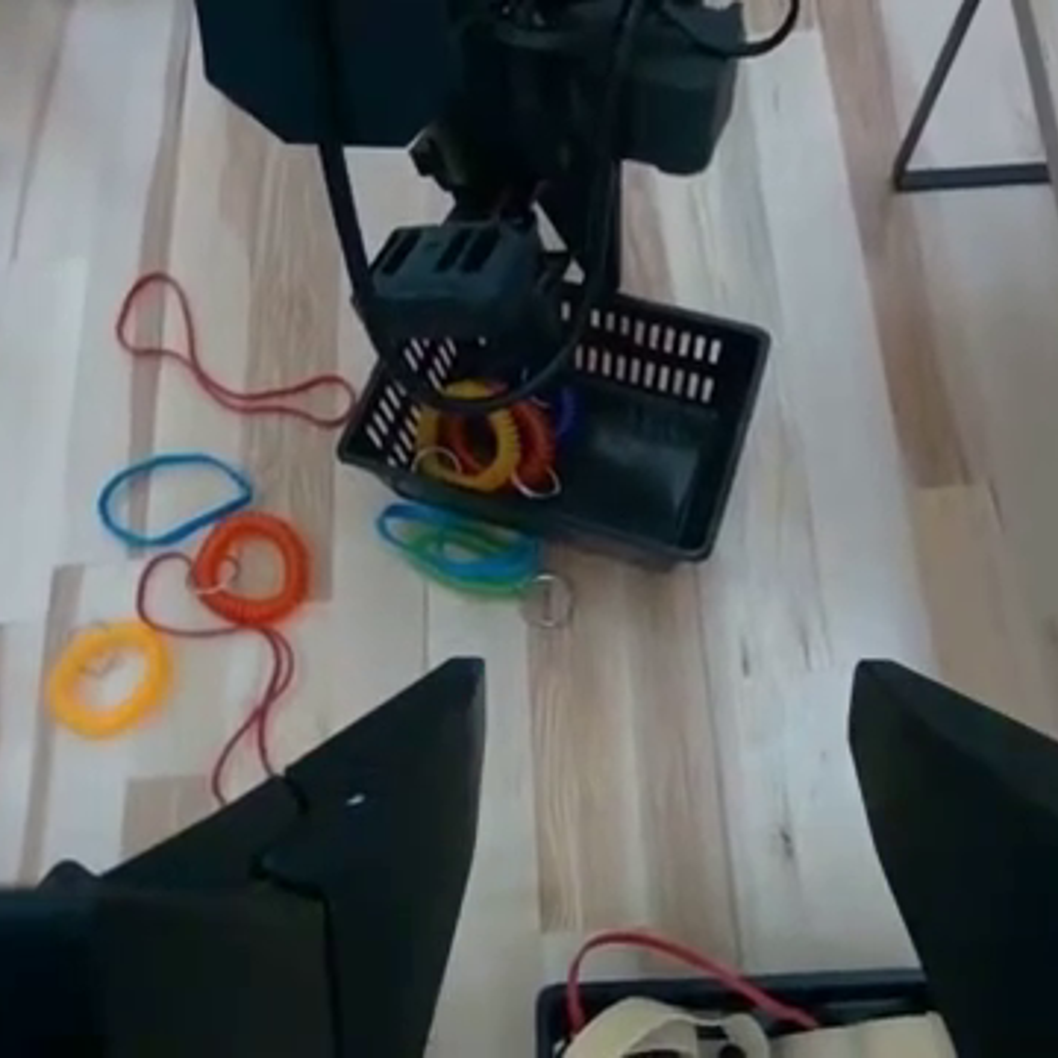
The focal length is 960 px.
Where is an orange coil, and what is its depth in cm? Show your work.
Position in the image: (248, 527)
Edge pixels: (204, 545), (307, 596)
Apparent span = sqrt((307 - 204)^2 + (596 - 545)^2) = 115 px
True span ≈ 5.5 cm
Distance from the camera = focal length * true span / apparent span = 960 * 5.5 / 115 = 45.9 cm
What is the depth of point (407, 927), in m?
0.077
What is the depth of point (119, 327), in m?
0.480
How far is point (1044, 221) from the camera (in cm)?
47.1
